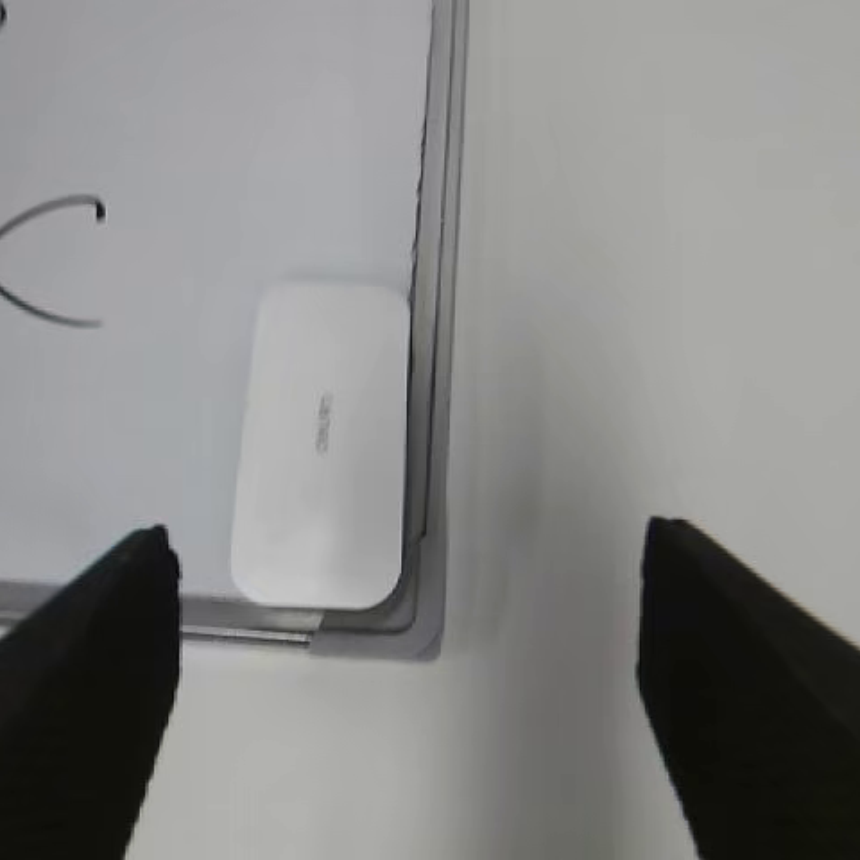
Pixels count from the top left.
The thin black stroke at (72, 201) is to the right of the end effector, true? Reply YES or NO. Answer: NO
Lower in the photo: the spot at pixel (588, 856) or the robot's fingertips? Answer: the spot at pixel (588, 856)
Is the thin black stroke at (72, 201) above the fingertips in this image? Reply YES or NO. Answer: YES
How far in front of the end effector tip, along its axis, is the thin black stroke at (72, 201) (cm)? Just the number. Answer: 30.3
